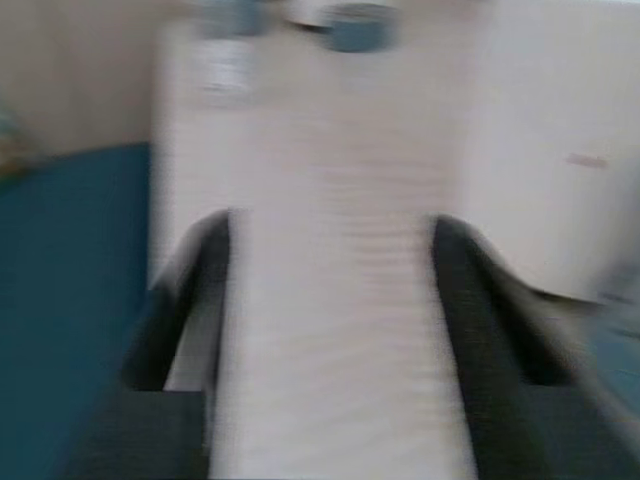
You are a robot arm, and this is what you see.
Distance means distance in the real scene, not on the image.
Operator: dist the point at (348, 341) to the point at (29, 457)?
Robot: Around 49.4 cm
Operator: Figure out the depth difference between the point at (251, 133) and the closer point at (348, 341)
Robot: Around 29.5 cm
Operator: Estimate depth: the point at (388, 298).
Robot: Around 47.7 cm
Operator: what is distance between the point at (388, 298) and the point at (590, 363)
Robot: Around 16.1 cm
